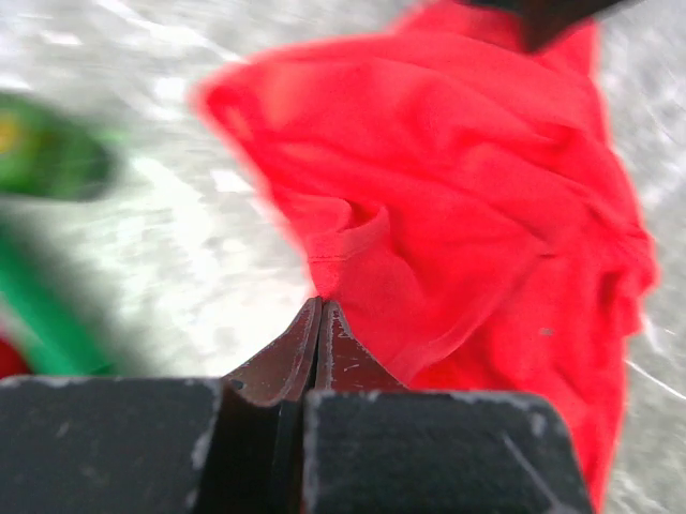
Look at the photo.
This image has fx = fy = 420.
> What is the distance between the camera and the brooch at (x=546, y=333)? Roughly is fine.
~27 cm.
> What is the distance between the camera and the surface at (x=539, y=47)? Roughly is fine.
~26 cm.
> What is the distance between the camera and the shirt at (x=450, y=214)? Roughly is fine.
~27 cm.
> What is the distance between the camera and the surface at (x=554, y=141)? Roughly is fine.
~25 cm.
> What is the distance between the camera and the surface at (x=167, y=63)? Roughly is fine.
~34 cm.
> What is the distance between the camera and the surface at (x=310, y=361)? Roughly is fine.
~9 cm.
